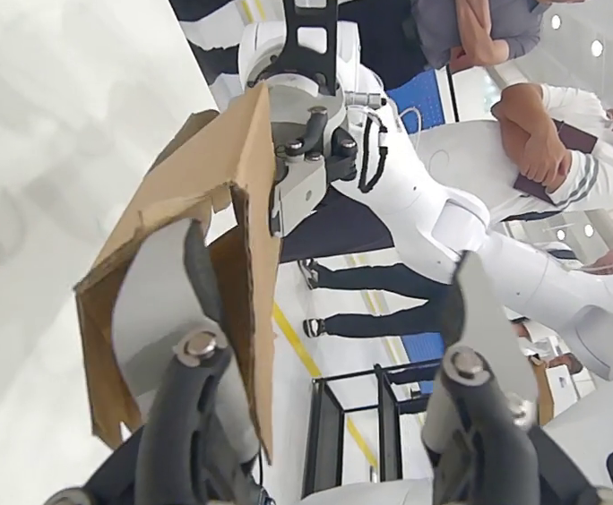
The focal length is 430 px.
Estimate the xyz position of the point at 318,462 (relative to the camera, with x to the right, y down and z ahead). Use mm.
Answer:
(59, 1044, 2103)

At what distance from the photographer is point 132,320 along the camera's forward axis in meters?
0.094

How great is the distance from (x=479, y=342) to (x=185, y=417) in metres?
0.063

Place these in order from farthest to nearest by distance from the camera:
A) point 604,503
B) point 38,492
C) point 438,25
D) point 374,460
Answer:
point 374,460, point 438,25, point 38,492, point 604,503

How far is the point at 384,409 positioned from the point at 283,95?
7.122 ft

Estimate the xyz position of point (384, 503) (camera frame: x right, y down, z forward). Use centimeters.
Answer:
(10.3, 33.2, 54.8)

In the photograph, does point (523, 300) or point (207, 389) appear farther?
point (523, 300)

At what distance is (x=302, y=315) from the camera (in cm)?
250.8

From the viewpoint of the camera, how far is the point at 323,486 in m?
2.063

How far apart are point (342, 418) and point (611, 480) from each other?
2.256 m

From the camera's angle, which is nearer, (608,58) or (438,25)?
(438,25)

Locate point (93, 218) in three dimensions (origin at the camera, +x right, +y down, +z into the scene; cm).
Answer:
(-18.1, -2.8, 37.8)

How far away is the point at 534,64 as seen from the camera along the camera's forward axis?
16.858 ft

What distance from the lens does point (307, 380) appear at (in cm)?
235.6

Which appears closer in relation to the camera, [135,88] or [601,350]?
[135,88]

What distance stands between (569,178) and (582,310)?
594 mm

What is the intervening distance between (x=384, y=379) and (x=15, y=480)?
2.283 m

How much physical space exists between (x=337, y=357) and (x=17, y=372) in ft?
8.795

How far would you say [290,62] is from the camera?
29.0cm

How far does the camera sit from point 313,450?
213.7 cm

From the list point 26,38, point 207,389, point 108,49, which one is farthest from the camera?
point 108,49

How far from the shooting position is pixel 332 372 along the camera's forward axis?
2696 millimetres

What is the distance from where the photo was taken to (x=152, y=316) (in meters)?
0.095
